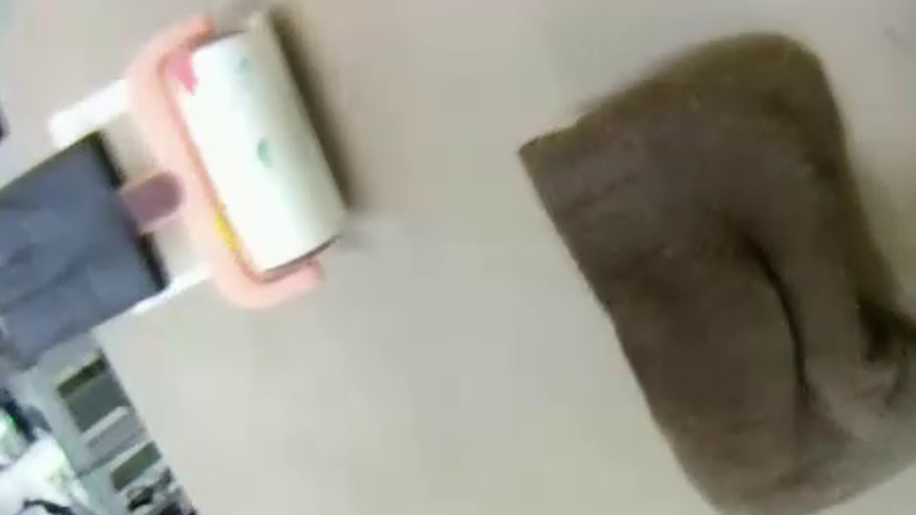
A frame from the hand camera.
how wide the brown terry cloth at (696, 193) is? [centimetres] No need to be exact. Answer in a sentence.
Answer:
To grasp the brown terry cloth at (696, 193), the gripper must open about 9 centimetres.
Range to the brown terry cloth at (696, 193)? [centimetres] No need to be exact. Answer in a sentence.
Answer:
The estimated depth of the brown terry cloth at (696, 193) from the camera is 22 centimetres.
